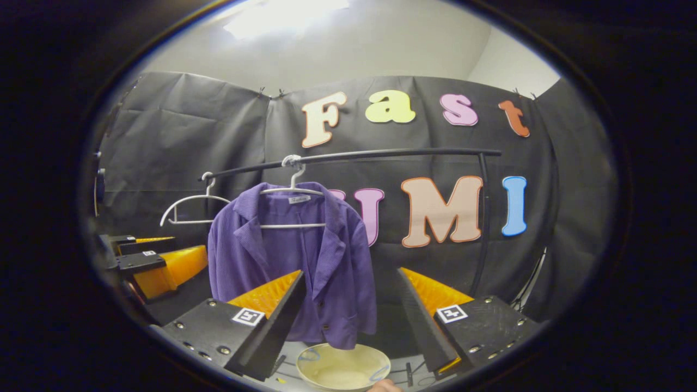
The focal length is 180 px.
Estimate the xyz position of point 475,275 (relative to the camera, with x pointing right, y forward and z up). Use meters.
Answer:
(0.324, 0.320, -0.220)

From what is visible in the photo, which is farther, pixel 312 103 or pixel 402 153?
pixel 312 103

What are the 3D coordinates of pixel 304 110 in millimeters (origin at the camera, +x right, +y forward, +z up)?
(-259, 858, 587)

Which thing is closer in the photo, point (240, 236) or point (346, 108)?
point (240, 236)

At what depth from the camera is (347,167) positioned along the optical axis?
0.756 meters

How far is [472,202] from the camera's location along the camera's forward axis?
58.6cm

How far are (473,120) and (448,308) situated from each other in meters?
0.947

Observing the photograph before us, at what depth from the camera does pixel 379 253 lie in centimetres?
69.9

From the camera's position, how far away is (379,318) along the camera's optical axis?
0.640 meters

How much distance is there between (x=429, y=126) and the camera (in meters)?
0.679

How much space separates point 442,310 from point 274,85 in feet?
5.000

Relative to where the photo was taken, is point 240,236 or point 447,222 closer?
point 240,236

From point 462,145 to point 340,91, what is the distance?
2.410ft

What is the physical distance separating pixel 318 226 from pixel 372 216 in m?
0.334

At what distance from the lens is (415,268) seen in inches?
25.65

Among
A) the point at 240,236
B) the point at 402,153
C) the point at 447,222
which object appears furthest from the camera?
the point at 447,222

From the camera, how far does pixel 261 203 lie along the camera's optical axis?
37.2 centimetres

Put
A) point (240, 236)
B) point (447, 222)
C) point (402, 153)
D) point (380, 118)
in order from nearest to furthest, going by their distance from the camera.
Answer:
point (240, 236) → point (402, 153) → point (447, 222) → point (380, 118)

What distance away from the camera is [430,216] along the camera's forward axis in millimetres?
634

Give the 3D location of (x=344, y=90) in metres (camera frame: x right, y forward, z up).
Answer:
(-0.030, 0.813, 0.719)

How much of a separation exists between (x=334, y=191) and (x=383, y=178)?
0.225 meters

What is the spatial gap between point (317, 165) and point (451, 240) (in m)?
0.710

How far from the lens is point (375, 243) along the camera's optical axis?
707mm
